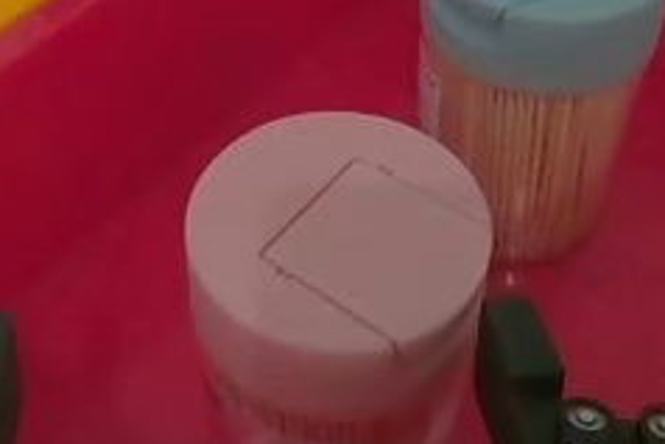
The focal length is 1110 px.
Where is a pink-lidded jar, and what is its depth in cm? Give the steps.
Location: (336, 286)
Opposite edges: (188, 301), (481, 301)
Span in pixels = 481 - 188 = 293 px
Real span ~ 4.6 cm
Distance from the camera = focal length * real span / span in pixels = 1110 * 4.6 / 293 = 17.4 cm
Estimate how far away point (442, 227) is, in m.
0.178
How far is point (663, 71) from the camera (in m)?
0.309
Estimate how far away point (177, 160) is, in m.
0.297
